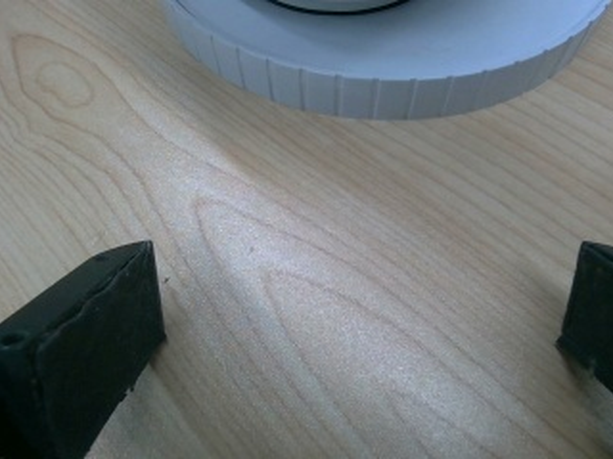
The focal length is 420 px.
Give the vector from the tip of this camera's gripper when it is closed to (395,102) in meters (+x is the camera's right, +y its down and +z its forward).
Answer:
(0.011, -0.042, 0.003)

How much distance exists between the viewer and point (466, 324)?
93 millimetres

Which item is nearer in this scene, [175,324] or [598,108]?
[175,324]

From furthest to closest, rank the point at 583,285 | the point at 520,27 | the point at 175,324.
the point at 520,27, the point at 175,324, the point at 583,285

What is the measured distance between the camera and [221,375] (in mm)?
91

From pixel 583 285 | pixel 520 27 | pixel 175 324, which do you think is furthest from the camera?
pixel 520 27

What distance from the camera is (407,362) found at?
9.0 cm

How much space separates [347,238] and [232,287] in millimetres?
31

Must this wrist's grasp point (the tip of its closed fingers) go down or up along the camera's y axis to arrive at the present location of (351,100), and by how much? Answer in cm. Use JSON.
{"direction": "up", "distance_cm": 4.3}

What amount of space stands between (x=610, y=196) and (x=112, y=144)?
0.138 m

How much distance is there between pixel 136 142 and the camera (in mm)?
122

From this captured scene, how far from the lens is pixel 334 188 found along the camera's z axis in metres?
0.112

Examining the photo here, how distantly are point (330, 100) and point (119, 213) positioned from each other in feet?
0.213

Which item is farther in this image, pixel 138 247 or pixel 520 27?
pixel 520 27

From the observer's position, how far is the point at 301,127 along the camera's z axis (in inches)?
4.80

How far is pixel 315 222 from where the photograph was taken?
107mm

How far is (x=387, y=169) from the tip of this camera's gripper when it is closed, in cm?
2.5

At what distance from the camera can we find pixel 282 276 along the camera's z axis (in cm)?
10.1

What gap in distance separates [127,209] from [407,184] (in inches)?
2.93

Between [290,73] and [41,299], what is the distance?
83 millimetres

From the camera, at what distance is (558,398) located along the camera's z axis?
3.35 inches

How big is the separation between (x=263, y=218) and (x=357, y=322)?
0.036 metres

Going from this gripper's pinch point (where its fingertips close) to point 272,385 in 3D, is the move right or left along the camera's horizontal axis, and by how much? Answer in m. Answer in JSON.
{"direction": "left", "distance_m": 0.021}

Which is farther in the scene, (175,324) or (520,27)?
(520,27)

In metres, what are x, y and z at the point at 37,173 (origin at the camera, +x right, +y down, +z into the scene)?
(-0.075, -0.016, 0.118)

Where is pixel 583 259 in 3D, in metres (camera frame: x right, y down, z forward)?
(0.051, 0.005, 0.074)

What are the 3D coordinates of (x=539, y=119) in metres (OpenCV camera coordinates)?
(0.069, -0.033, 0.119)
